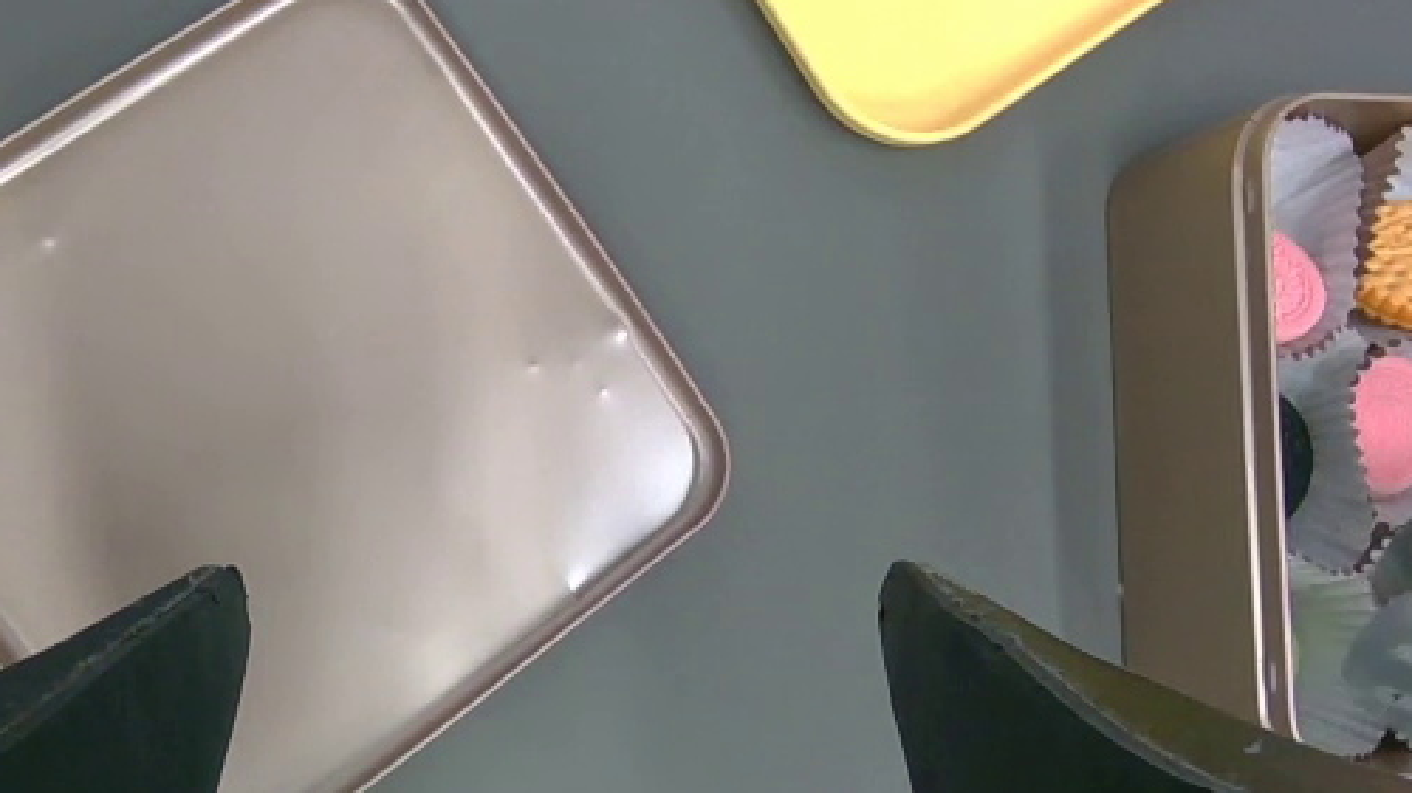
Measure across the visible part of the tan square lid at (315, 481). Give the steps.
Real span ≈ 19.2 cm
Endpoints: (47, 116), (477, 701)
Span in the image = sqrt((477 - 47)^2 + (701 - 116)^2) = 726 px
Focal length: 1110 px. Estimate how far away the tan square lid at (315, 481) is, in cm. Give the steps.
Distance = focal length * real span / span in the image = 1110 * 19.2 / 726 = 29.4 cm
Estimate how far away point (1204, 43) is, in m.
0.348
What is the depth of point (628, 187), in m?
0.314
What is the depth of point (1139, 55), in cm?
34.4
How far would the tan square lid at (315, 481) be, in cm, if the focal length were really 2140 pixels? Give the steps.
Distance = focal length * real span / span in the image = 2140 * 19.2 / 726 = 56.6 cm
